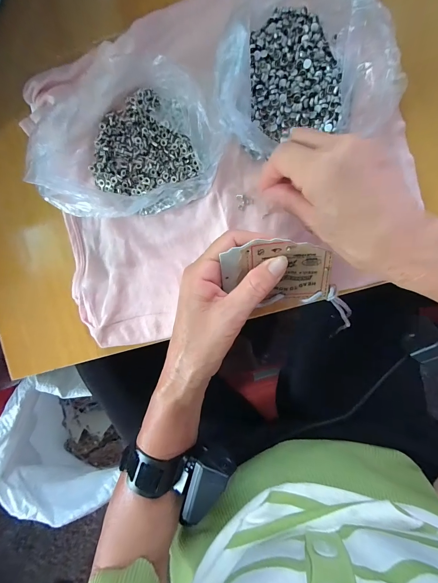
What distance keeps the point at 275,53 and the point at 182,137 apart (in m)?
0.106

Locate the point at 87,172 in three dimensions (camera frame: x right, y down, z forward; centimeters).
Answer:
(-12.3, -11.2, 26.2)

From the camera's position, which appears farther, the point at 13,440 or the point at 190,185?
the point at 13,440

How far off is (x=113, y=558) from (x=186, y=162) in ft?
1.190

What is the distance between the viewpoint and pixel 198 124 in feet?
0.775

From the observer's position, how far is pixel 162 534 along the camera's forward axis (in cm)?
25.6

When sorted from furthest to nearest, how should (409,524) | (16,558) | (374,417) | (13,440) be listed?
1. (16,558)
2. (13,440)
3. (374,417)
4. (409,524)

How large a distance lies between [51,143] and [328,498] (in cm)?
39.3

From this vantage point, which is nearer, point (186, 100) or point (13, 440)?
point (186, 100)

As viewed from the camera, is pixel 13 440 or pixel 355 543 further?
pixel 13 440

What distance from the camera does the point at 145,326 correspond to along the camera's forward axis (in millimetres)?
270

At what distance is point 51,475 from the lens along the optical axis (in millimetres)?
550

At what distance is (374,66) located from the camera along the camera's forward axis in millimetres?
208

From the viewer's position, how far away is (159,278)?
0.266 m

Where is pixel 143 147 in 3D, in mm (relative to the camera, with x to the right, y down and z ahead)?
(-71, -135, 262)

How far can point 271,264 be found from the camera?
0.685 ft

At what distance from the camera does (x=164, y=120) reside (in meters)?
0.255

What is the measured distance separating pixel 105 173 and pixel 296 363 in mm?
348

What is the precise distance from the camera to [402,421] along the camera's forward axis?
15.64 inches

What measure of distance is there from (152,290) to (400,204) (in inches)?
8.17

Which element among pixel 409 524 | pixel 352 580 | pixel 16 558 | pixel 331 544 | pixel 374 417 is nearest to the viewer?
pixel 352 580

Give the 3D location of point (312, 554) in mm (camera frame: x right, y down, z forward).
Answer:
(71, 200, 212)

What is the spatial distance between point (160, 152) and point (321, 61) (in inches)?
6.28
